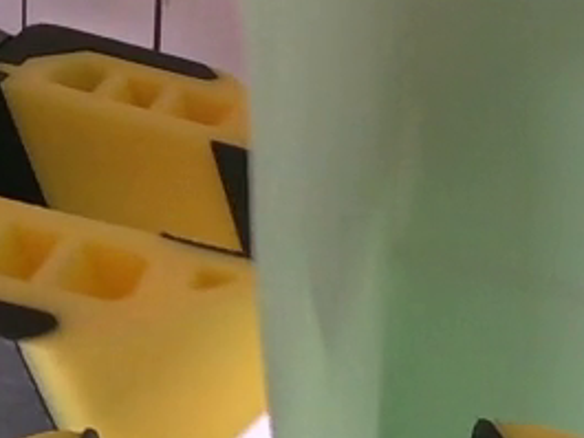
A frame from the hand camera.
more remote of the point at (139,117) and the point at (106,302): The point at (139,117)
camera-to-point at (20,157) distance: 157mm
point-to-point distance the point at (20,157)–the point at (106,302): 57mm
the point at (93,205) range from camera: 158mm
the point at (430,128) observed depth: 187mm
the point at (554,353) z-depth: 169mm
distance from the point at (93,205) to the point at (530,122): 84mm
